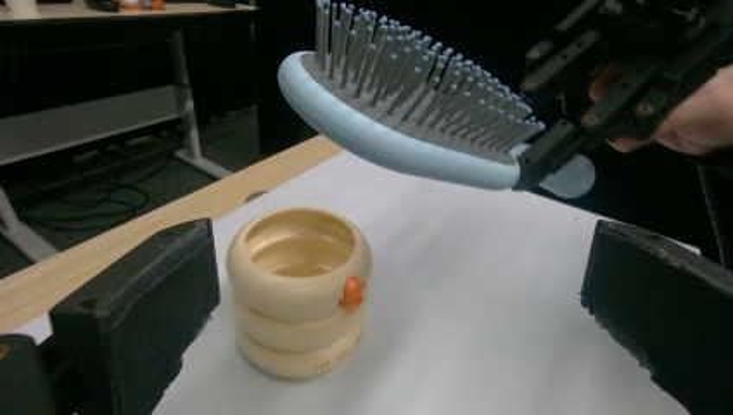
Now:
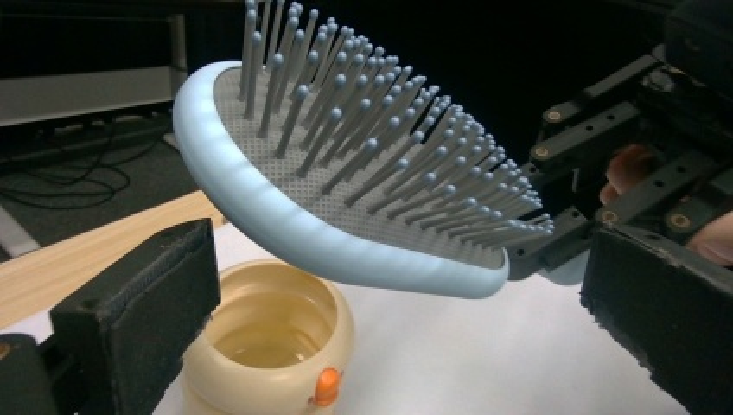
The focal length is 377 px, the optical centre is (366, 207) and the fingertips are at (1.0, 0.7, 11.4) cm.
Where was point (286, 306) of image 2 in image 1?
[312, 248]
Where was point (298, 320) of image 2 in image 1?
[322, 261]
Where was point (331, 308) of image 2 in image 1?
[349, 243]
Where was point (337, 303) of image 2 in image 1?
[355, 234]
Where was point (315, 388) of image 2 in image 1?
[343, 292]
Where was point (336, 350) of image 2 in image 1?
[357, 264]
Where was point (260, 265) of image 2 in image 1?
[287, 212]
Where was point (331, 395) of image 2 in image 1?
[356, 298]
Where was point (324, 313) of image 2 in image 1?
[343, 248]
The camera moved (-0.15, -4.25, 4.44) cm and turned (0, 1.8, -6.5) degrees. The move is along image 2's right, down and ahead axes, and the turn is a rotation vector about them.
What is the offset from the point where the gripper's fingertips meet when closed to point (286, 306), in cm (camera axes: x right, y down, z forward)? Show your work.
Same point in image 1: (312, 248)
Lens distortion: small
With the camera's turn undone = (312, 248) rotated by (0, -1.8, 6.5) degrees = (296, 241)
Parallax in y = 241 − 306 = -65 px
Pixels from centre = 241 − 207 = 34 px
Depth = (focal length × move down − pixels from centre × move ahead) / parallax = (377 × (-4.25) − 34 × 4.44) / (-65) = (-1602.25 − 150.96) / (-65) = -1753.21 / (-65) = 27.0 cm
Right of the camera = (x − centre x) × depth / focal length = (286 − 366) × 27.0 / 377 = -5.7 cm
Down from the camera = (y − centre y) × depth / focal length = (306 − 207) × 27.0 / 377 = 7.1 cm
From the fingertips = (right, down, depth) − fingertips = (-5.7, 7.1, 27.0) − (1.0, 0.7, 11.4) = (-6.7, 6.4, 15.6) cm
Between the fingers? no
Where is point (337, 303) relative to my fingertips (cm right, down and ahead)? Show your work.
Same point in image 1: (355, 234)
Lens distortion: small
With the camera's turn undone = (355, 234) rotated by (0, -1.8, 6.5) degrees = (340, 232)
Parallax in y = 232 − 303 = -71 px
Pixels from centre = 232 − 207 = 25 px
Depth = (focal length × move down − pixels from centre × move ahead) / parallax = (377 × (-4.25) − 25 × 4.44) / (-71) = (-1602.25 − 111) / (-71) = -1713.25 / (-71) = 24.1 cm
Right of the camera = (x − centre x) × depth / focal length = (337 − 366) × 24.1 / 377 = -1.9 cm
Down from the camera = (y − centre y) × depth / focal length = (303 − 207) × 24.1 / 377 = 6.1 cm
From the fingertips = (right, down, depth) − fingertips = (-1.9, 6.1, 24.1) − (1.0, 0.7, 11.4) = (-2.9, 5.4, 12.7) cm
Between the fingers? no
